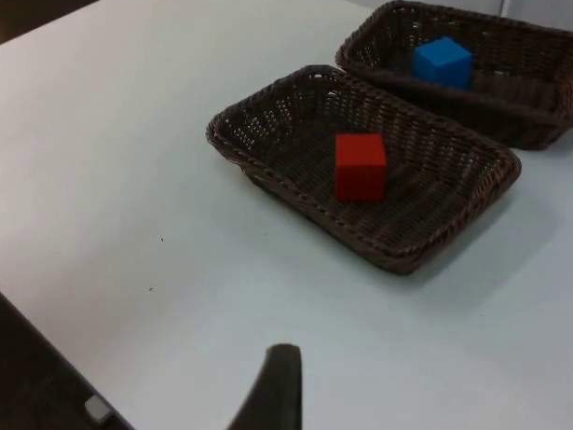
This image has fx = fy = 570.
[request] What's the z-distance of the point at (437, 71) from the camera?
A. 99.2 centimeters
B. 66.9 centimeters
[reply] B
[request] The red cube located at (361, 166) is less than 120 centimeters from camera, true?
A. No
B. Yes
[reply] B
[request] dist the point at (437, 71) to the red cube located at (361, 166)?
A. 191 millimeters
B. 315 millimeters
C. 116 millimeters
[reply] A
